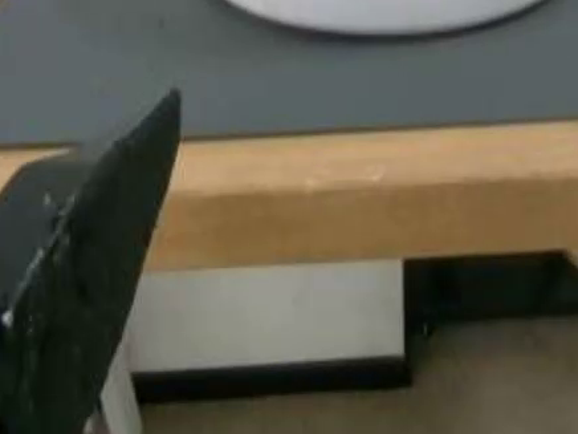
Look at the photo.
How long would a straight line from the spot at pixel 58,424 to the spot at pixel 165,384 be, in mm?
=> 1095 millimetres
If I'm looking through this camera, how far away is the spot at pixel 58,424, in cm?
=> 9.2 centimetres
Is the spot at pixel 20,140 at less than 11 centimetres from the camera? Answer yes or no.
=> No
